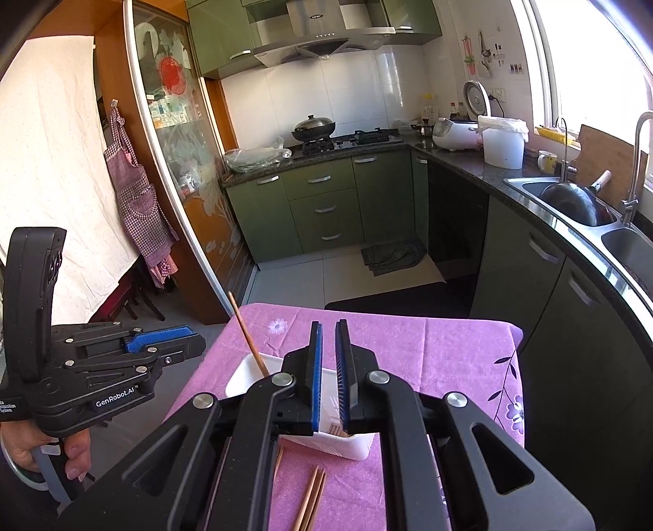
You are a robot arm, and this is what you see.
### Along the viewing direction, how far away is the basket at x=350, y=447?
0.19 metres

### Which is nearer in depth, the spot at pixel x=201, y=231 or the spot at pixel x=272, y=307?
The spot at pixel x=272, y=307

### So how far is the spot at pixel x=133, y=416 from the basket at x=350, y=447?
1.69 metres

